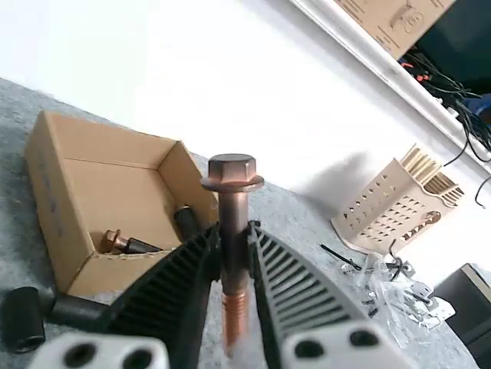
point-to-point distance the copper bolt at (232, 177)–the cardboard box at (101, 177) ... 0.266 metres
the beige perforated rack long side ... 0.195 metres
farther object (the copper bolt at (232, 177) | the cardboard box at (101, 177)) ... The cardboard box
depth of the beige perforated rack ... 0.539 metres
